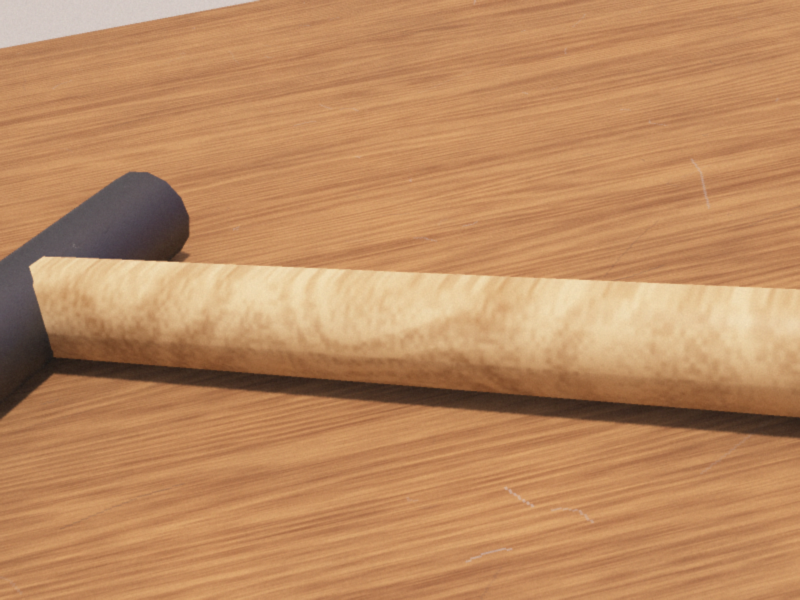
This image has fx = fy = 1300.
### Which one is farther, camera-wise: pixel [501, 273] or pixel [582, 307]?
pixel [501, 273]

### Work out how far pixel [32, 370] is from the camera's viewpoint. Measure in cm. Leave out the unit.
30.6

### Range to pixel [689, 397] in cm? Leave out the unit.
25.1

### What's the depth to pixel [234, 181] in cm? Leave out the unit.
42.0

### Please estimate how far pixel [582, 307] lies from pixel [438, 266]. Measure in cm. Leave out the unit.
8.8

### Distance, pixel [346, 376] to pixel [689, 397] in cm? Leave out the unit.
7.5

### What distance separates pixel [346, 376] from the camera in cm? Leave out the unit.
28.3

